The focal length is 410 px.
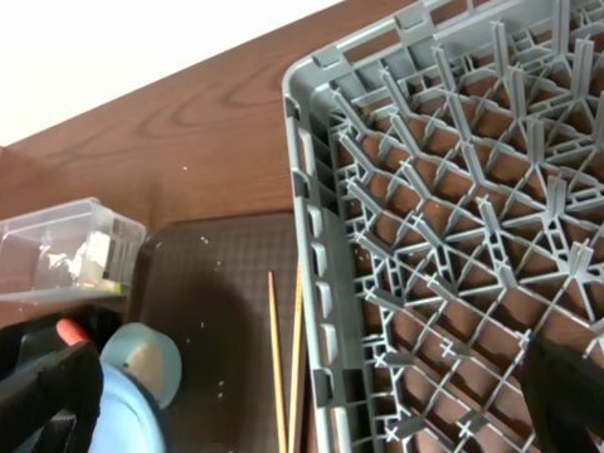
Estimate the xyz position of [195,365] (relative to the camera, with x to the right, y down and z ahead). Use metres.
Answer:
(-0.134, 0.176, 0.522)

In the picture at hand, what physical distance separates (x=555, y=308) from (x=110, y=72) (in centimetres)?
79.2

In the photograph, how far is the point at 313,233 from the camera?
1.319ft

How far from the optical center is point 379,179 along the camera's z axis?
458mm

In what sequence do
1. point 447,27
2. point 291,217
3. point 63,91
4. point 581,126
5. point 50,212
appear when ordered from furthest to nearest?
point 63,91 > point 50,212 > point 291,217 > point 447,27 > point 581,126

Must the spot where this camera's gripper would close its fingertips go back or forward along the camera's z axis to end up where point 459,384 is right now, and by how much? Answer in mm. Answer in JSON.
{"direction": "forward", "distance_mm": 265}

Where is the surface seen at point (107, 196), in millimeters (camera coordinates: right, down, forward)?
(-345, -53, 734)

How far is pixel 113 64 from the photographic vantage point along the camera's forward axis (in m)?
0.737

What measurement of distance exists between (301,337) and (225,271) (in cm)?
14.7

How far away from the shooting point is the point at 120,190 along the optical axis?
721 millimetres

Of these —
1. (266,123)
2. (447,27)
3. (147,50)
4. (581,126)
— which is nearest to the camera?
(581,126)

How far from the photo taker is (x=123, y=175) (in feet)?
2.387

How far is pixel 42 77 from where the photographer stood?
782 mm

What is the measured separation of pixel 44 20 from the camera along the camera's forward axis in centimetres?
65.5

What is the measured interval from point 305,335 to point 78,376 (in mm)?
385

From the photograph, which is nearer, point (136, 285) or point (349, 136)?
point (349, 136)

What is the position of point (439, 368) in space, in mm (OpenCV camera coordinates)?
(128, 131, 372)

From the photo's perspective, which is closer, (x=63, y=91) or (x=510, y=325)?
(x=510, y=325)

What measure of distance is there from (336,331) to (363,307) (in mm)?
61

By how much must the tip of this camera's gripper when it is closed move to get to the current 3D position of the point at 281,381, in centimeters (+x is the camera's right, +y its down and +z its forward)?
(-2.5, 13.7, 35.7)

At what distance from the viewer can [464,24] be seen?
0.408 m

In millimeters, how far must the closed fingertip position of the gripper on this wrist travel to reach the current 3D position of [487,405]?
314

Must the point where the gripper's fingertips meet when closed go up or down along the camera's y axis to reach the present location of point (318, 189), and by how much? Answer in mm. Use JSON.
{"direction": "up", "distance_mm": 74}

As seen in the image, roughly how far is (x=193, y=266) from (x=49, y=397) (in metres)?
0.507

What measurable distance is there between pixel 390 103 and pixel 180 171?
350 millimetres

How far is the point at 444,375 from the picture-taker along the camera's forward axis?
1.210 ft

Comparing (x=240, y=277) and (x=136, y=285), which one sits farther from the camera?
(x=136, y=285)
